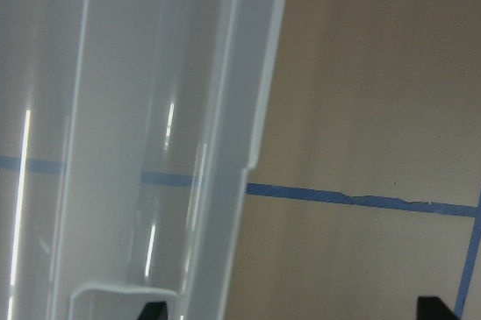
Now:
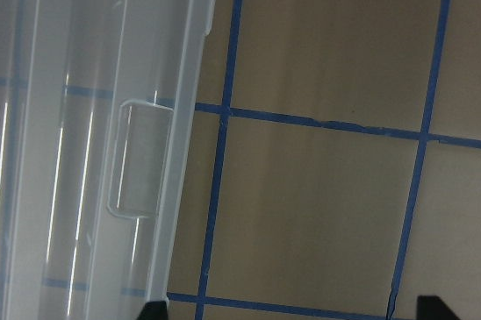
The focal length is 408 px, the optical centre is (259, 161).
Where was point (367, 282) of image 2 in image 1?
out of view
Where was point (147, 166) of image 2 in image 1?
[109, 265]
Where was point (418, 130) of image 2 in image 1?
[474, 205]
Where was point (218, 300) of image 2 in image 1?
out of view
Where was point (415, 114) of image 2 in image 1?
[473, 184]
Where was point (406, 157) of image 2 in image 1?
[459, 239]
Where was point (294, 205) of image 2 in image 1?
[315, 307]
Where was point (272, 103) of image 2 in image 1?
[288, 175]
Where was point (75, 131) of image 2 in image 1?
[0, 219]
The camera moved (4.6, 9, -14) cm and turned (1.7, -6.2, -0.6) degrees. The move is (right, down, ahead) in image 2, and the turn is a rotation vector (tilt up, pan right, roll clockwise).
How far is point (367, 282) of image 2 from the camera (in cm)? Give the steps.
Match in image 1: out of view, so can't triangulate
Depth ≈ 51.4 cm
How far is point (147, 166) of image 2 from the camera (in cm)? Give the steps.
Match in image 1: (109, 265)
Lens distortion: small
Corrected for the turn = (109, 265) rotated by (-1.7, 6.2, 0.6) degrees = (155, 273)
Shift in y = 273 − 166 = 107 px
Pixels from centre = 273 − 161 = 112 px
Depth = (focal length × move down − pixels from centre × move ahead) ÷ shift = (408 × 9 − 112 × (-14)) ÷ 107 = (3672 − (-1568)) ÷ 107 = 5240 ÷ 107 = 49.0 cm
